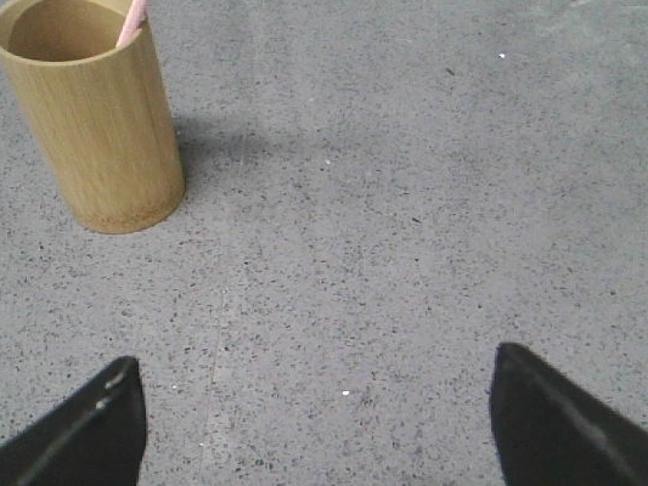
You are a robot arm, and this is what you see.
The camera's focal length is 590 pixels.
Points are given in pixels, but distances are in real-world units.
Tell me the distance between the spot at (x=72, y=427) and the spot at (x=140, y=334). -> 10.2 in
Estimate the camera's range to the spot at (x=140, y=334). -> 13.3 in
Which is nearer to us in this shot, the spot at (x=502, y=6) or the spot at (x=541, y=411)? -> the spot at (x=541, y=411)
Quick sanity check: the spot at (x=72, y=427) more than 2 in out from the camera? Yes or no? -> yes
So how far away from us is the spot at (x=9, y=327) in this picture? -> 13.4 in
In this picture, how far from the camera is the spot at (x=478, y=424)? -> 12.0 in
